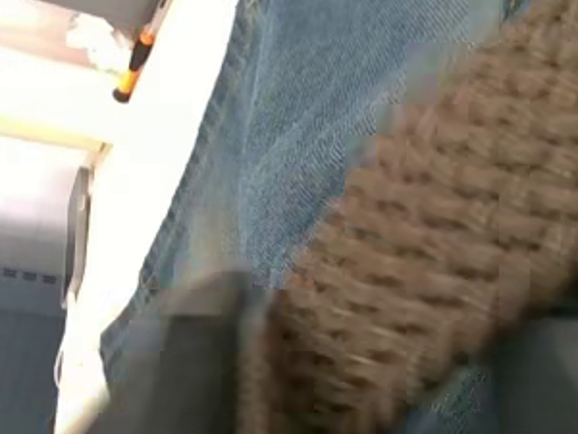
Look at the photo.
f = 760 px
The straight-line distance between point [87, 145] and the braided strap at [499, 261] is 77.3 cm.
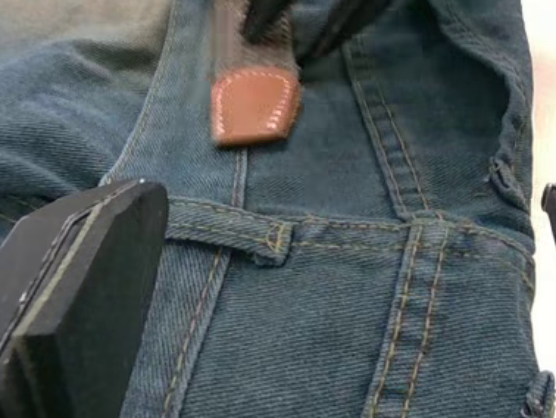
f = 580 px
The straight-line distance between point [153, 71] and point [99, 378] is 18.2 cm.
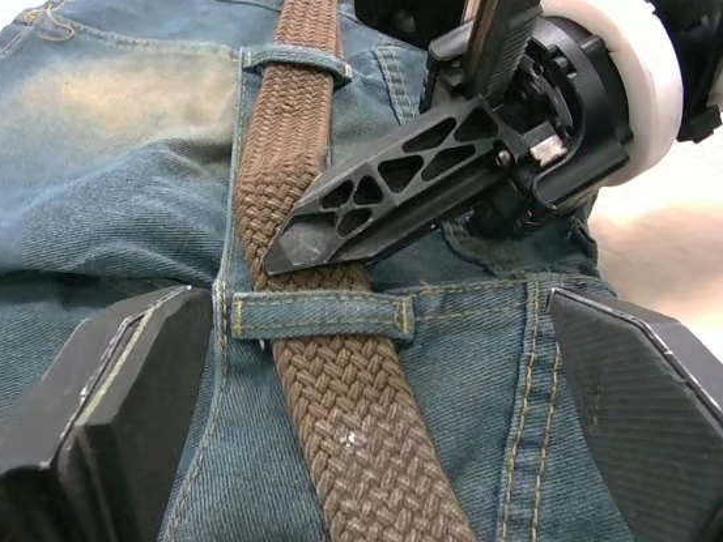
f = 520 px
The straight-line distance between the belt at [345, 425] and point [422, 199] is 5.5 cm.
